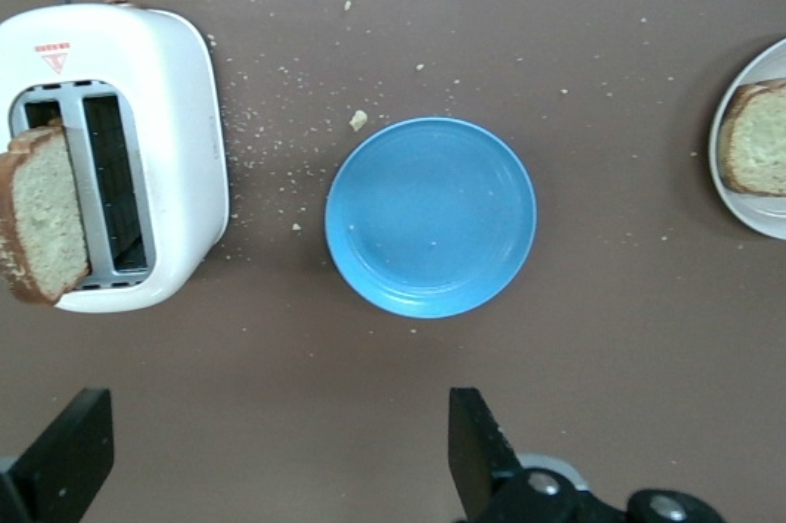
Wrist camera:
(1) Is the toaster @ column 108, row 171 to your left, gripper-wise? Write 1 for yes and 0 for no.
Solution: 1
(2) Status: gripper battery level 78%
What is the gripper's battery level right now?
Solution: 78%
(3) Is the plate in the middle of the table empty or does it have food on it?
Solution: Empty, apart from a few crumbs
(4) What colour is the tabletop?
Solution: Brown
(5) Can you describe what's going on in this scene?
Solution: A white toaster with a slice of bread at one of its slots sits on a brown surface, near a blue plate. Another slice of bread rests on a white plate at the right edge, and crumbs are scattered around. Black gripper parts are visible at the bottom of the view.
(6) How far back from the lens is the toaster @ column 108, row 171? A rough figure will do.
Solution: 42 centimetres
